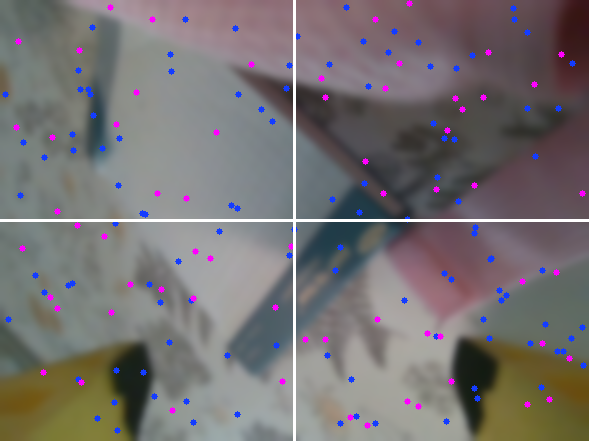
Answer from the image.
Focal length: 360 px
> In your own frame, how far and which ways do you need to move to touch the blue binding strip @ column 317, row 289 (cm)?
0.5cm right, then 0.5cm up, then 2.3cm forward
